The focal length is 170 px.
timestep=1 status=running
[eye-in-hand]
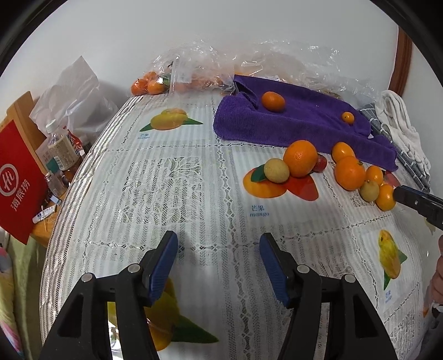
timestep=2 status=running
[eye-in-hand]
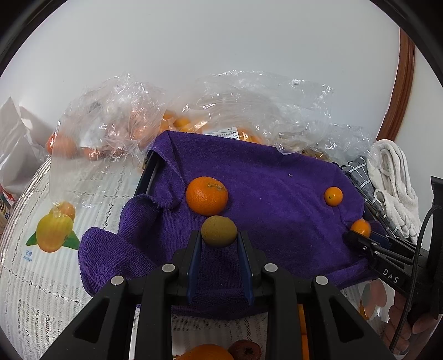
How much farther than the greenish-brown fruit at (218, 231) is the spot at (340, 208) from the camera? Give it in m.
0.110 m
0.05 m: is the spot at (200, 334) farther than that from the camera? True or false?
True
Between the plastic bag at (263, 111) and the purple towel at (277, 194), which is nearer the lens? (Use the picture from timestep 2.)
The purple towel
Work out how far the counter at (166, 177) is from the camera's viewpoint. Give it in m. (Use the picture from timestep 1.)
0.158 m
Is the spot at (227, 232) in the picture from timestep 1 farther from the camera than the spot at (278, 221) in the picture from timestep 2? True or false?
False
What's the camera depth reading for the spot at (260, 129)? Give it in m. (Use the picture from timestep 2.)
0.268 m
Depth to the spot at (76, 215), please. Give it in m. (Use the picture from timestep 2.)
0.134 m
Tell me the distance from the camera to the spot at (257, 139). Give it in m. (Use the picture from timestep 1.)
0.197 m
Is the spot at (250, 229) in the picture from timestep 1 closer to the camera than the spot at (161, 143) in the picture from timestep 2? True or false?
True
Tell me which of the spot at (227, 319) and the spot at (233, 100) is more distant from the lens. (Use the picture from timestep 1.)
The spot at (233, 100)
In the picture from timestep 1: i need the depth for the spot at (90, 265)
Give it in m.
0.096 m
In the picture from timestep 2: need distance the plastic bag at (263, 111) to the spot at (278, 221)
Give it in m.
0.202 m
